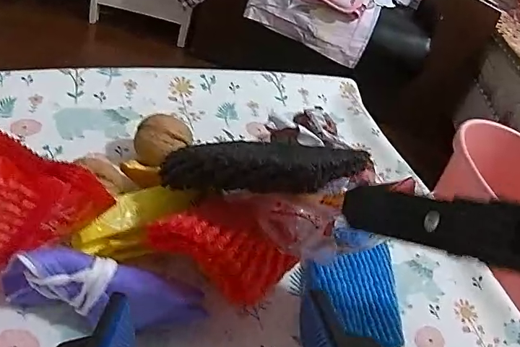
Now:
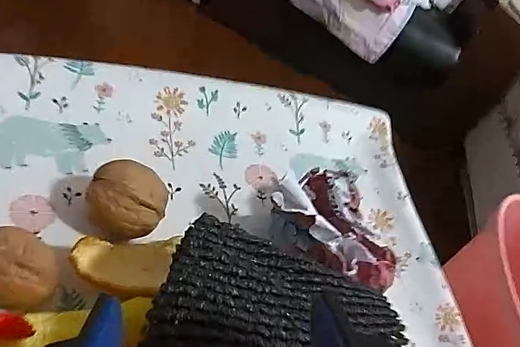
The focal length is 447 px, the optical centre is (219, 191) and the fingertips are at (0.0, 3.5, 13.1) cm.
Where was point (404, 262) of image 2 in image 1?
[384, 173]
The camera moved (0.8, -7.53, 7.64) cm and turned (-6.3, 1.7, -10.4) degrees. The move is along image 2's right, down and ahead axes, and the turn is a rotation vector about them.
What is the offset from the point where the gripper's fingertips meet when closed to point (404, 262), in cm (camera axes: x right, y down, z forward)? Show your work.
Same point in image 1: (384, 173)
Lens distortion: noticeable, but triangulation still works here
With the camera's turn undone = (384, 173) rotated by (6.3, -1.7, 10.4) degrees = (375, 153)
Disparity in y = 153 - 262 = -109 px
Pixels from centre = 153 - 191 = -38 px
Depth = (focal length · move down - pixels from centre · move ahead) / disparity = (447 · (-7.53) - (-38) · 7.64) / (-109) = (-3365.91 - (-290.32)) / (-109) = -3075.59 / (-109) = 28.2 cm
Right of the camera ≈ 12.5 cm
Down from the camera ≈ 4.8 cm
Offset = (right, down, depth) - fingertips = (12.5, 4.8, 28.2) - (0.0, 3.5, 13.1) = (12.5, 1.3, 15.1) cm
Between the fingers? no
